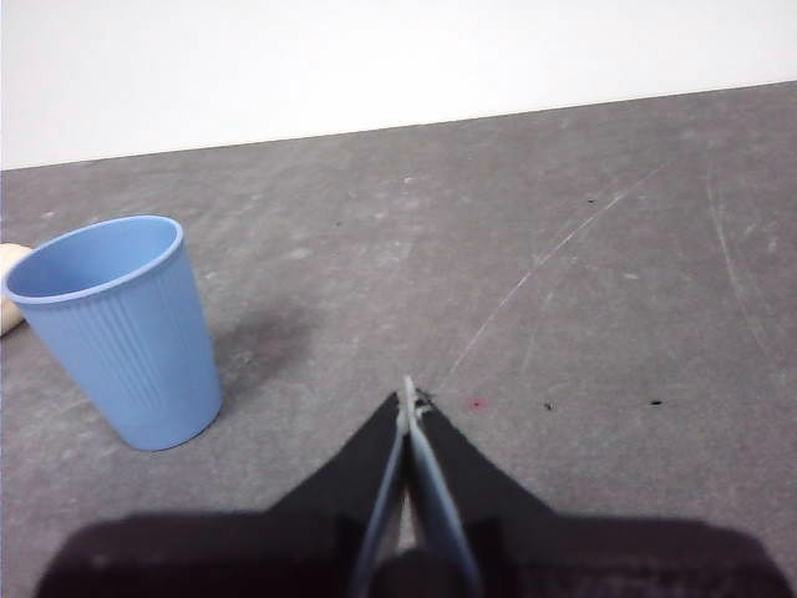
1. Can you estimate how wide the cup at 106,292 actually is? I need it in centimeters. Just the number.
7.1
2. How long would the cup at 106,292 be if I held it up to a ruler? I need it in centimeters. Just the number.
12.4
